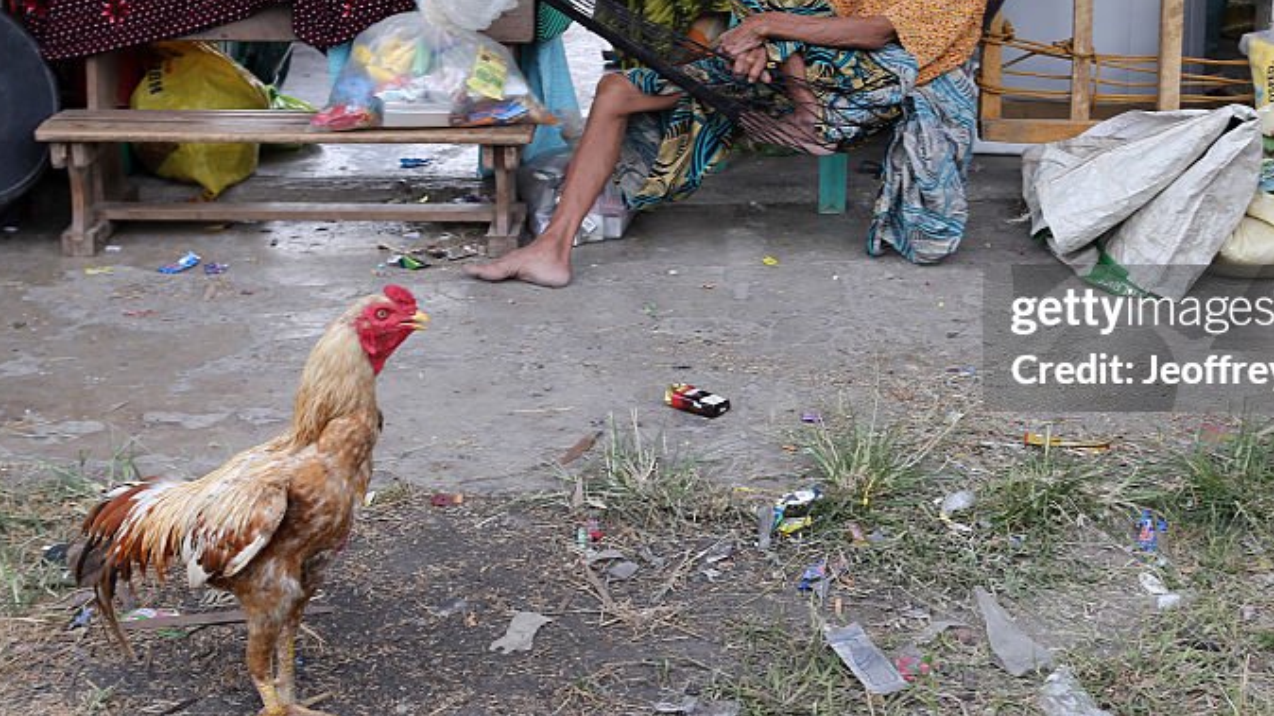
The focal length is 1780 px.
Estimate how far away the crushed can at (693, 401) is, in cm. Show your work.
Edge pixels: (665, 391), (728, 412)
Physical size ≈ 12.8 cm
Size in the image = √((728 - 665)² + (412 - 391)²) = 66 px
Distance = focal length × physical size / size in the image = 1780 × 12.8 / 66 = 345.2 cm
